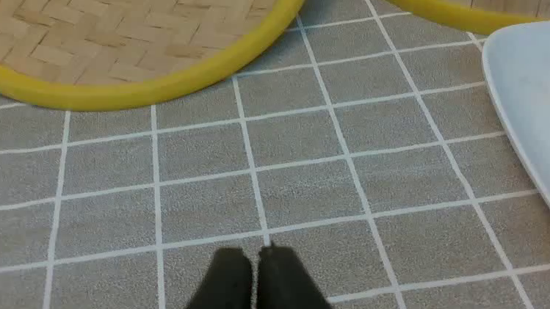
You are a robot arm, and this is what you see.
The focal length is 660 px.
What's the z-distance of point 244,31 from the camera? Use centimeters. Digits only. 39.0
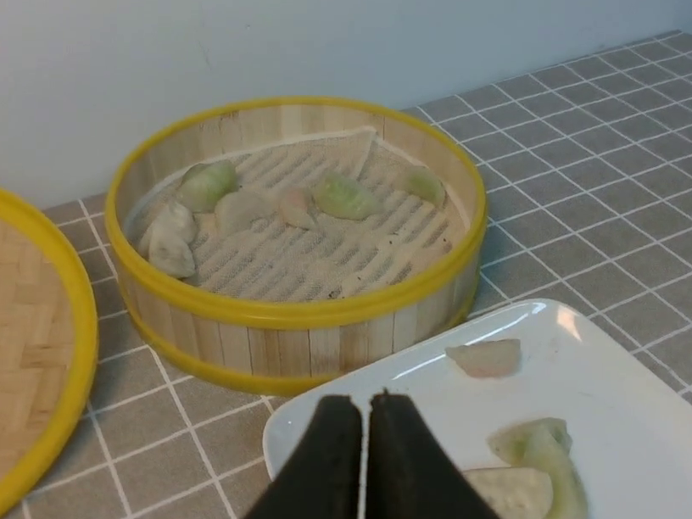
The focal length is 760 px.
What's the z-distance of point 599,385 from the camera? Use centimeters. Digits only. 47.6
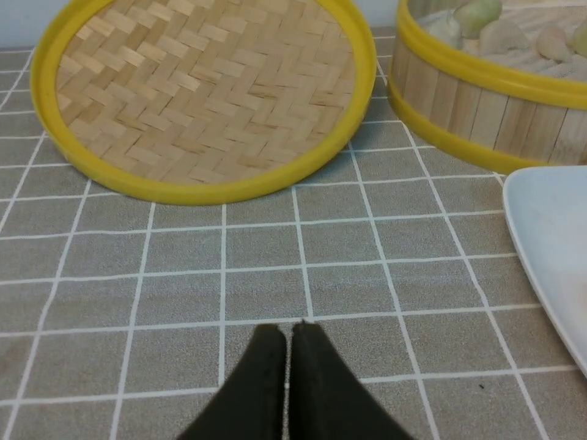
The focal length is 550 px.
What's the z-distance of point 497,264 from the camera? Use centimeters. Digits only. 32.9
